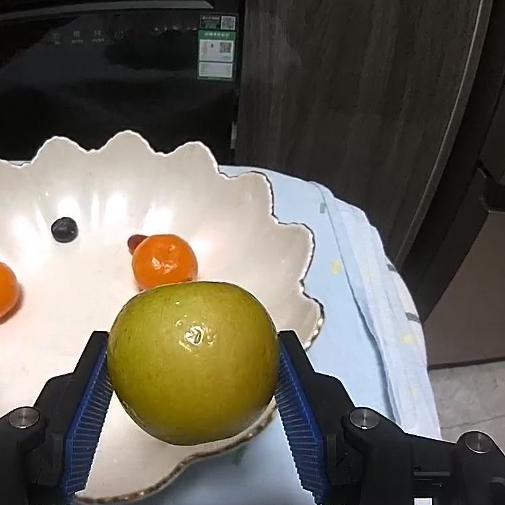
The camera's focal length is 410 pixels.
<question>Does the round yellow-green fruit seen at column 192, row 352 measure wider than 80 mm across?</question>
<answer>No</answer>
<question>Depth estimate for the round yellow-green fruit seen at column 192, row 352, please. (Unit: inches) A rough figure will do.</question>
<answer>3 in</answer>
